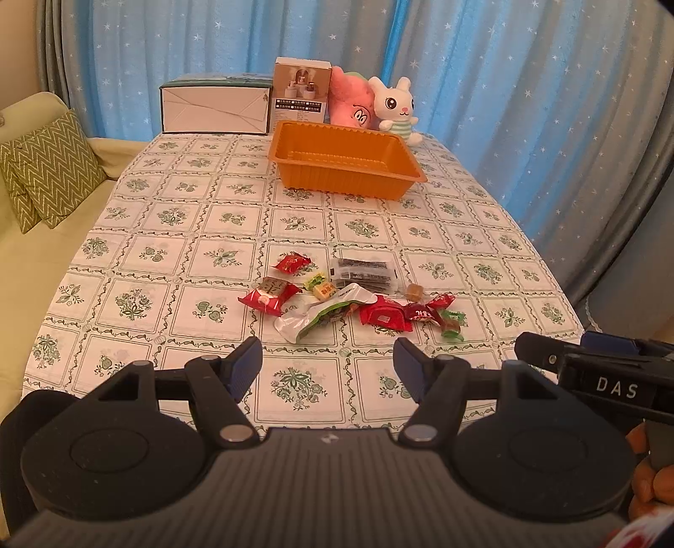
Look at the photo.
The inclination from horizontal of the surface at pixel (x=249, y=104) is 87 degrees.
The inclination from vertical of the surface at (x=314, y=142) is 11 degrees.
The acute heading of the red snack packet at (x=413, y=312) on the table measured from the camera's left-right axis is 3 degrees.
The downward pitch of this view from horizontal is 45 degrees.
